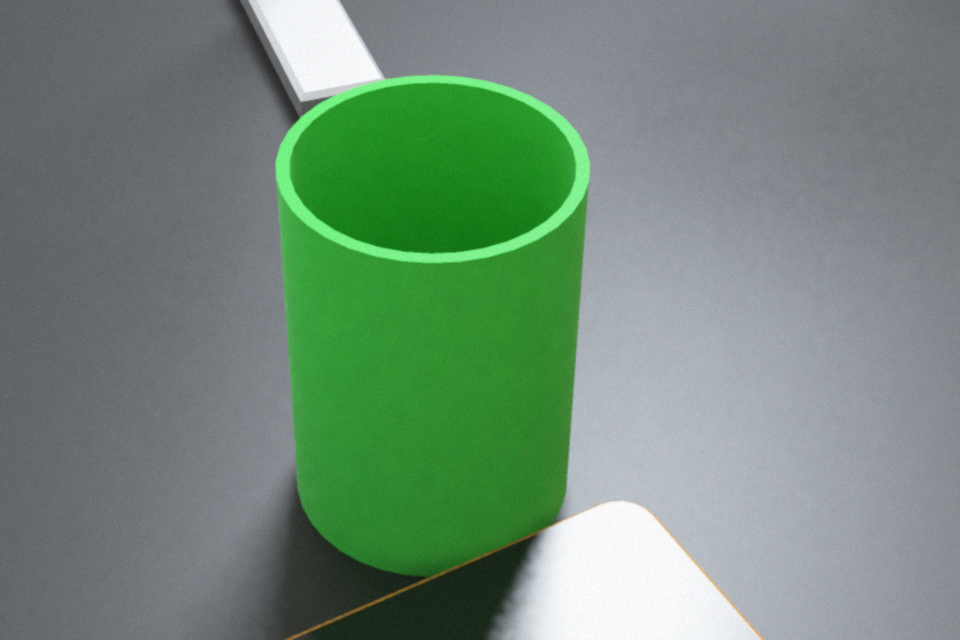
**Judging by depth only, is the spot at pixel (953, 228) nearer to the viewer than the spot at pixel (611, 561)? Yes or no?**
no

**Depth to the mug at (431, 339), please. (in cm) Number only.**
40.3

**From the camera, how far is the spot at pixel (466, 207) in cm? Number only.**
46.4

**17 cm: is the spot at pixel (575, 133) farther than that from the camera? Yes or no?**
yes

